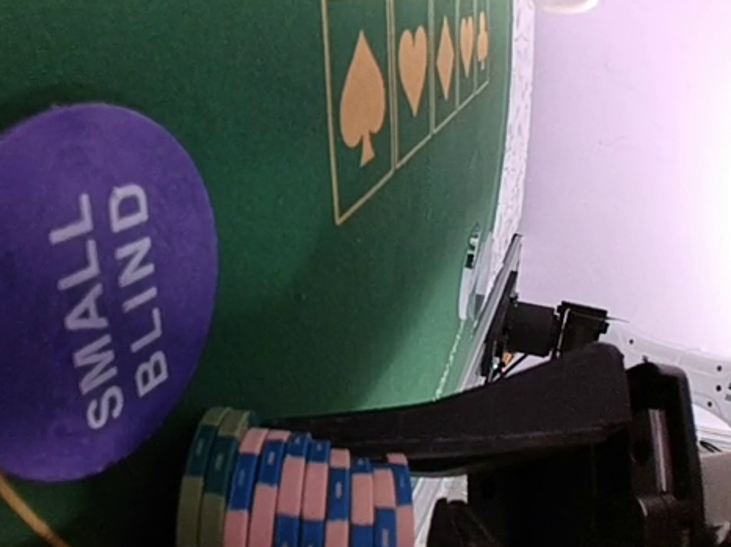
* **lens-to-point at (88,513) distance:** 2.5 in
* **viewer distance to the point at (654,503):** 3.8 in
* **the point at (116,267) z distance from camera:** 2.3 in
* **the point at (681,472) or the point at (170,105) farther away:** the point at (681,472)
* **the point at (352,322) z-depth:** 6.0 in
